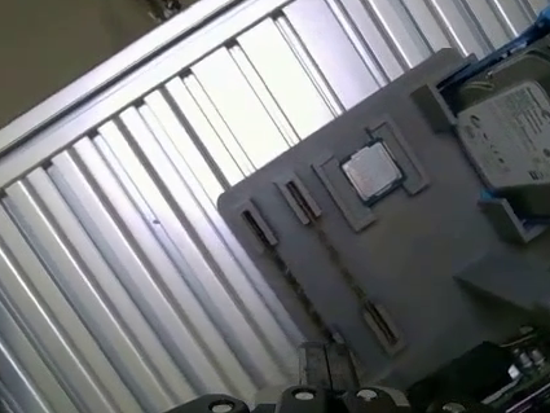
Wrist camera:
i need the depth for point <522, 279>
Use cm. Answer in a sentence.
The camera is separated from point <522, 279> by 29.6 cm.
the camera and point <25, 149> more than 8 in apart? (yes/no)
Yes.
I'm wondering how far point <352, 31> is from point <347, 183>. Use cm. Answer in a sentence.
A string stretched from point <347, 183> to point <352, 31> would measure 11.1 cm.
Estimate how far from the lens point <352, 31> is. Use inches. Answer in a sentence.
From the lens, point <352, 31> is about 14.7 in away.
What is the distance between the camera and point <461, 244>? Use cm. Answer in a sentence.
Point <461, 244> is at a depth of 37.1 cm.
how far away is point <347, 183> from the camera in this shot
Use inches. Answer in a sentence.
Point <347, 183> lies at roughly 14.2 in from the camera.
